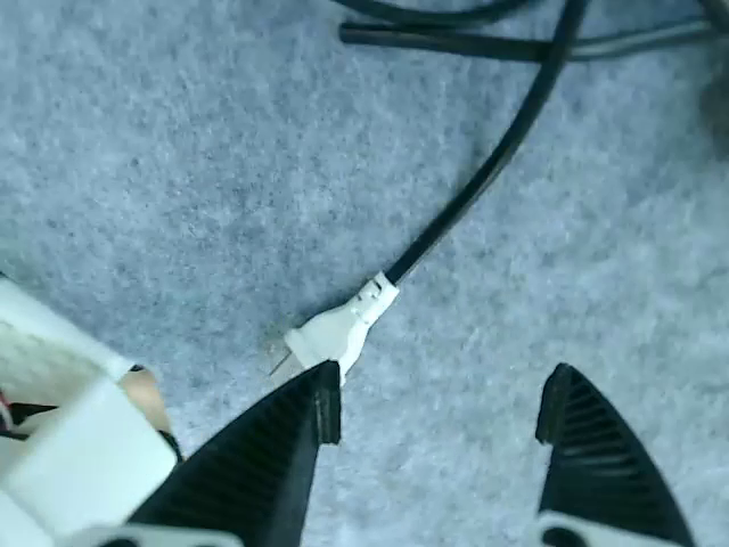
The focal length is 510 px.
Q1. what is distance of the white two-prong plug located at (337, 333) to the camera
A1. 6.8 in

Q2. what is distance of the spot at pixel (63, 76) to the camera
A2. 5.8 in

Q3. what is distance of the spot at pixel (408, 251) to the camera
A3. 6.4 in

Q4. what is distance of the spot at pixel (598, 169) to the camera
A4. 5.8 in

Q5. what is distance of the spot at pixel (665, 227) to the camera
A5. 6.1 in

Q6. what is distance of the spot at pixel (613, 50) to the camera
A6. 5.3 in

